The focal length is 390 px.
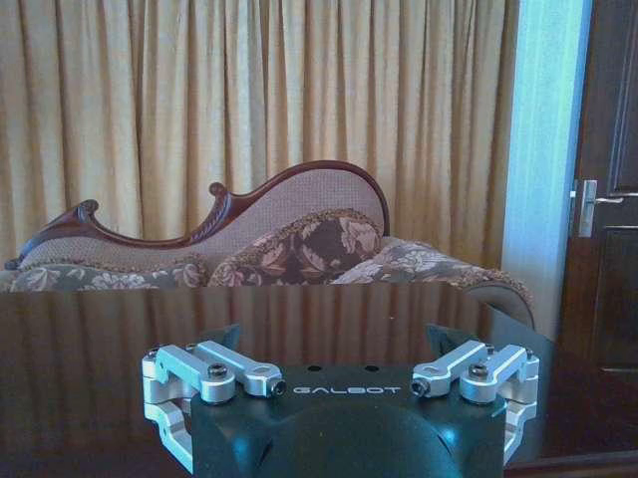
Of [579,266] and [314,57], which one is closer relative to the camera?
[579,266]

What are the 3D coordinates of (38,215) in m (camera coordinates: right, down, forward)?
(-1.551, -0.147, 2.167)

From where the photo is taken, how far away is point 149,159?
221.4cm

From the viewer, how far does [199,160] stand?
2.26 m

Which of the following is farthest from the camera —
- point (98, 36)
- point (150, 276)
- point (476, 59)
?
point (476, 59)

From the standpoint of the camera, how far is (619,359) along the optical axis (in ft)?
5.60

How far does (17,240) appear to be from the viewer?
7.084 ft

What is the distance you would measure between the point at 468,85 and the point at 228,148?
1551mm

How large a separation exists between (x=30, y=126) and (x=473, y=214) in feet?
8.74

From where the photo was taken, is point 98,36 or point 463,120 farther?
point 463,120

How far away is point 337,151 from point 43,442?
2.24 meters

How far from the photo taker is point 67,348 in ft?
1.36

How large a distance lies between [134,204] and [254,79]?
0.98 m

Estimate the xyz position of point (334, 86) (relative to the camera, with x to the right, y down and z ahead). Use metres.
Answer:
(0.117, -0.930, 2.321)

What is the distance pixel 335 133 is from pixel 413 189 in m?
0.61

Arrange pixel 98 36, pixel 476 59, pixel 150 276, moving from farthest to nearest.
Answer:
pixel 476 59 → pixel 98 36 → pixel 150 276

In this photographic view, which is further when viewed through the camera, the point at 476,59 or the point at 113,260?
the point at 476,59

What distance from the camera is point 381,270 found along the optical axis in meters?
1.31

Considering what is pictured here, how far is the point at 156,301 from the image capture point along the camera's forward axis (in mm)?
564

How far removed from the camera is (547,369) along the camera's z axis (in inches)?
15.02

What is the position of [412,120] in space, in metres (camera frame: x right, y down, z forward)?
(0.604, -0.750, 2.414)

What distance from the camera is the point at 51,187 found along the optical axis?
7.014ft

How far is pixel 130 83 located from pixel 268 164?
86.1cm
